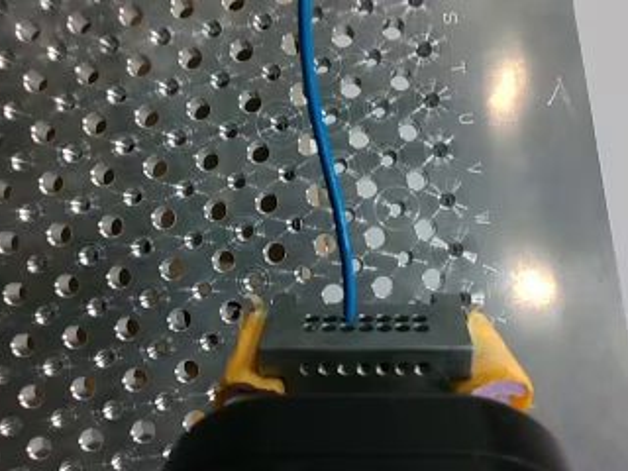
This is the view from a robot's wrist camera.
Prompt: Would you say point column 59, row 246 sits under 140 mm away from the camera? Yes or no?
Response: No.

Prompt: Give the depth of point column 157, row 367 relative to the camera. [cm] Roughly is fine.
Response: The depth is 23 cm.

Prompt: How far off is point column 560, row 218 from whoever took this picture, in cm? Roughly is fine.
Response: I'd estimate 23 cm.

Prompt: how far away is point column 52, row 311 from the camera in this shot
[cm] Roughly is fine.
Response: I'd estimate 23 cm.

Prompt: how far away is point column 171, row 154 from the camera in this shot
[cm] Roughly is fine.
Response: Maybe 23 cm.

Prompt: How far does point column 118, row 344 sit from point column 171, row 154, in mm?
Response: Around 76 mm.

